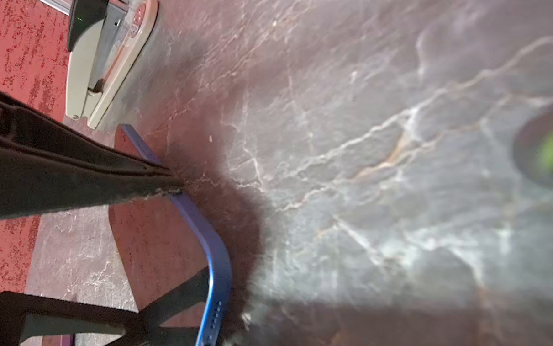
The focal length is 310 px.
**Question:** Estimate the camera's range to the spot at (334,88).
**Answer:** That's 10.8 centimeters.

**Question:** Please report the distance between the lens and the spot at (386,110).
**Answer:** It's 9.4 centimeters away.

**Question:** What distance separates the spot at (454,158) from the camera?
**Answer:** The spot at (454,158) sits about 8.0 centimeters away.

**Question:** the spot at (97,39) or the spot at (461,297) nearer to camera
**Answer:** The spot at (461,297) is in front.

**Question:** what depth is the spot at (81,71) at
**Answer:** Around 26.6 centimeters.

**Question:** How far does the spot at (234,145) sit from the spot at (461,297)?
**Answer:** The distance is about 9.4 centimeters.

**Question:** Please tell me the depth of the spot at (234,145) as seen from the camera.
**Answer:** Its depth is about 13.7 centimeters.

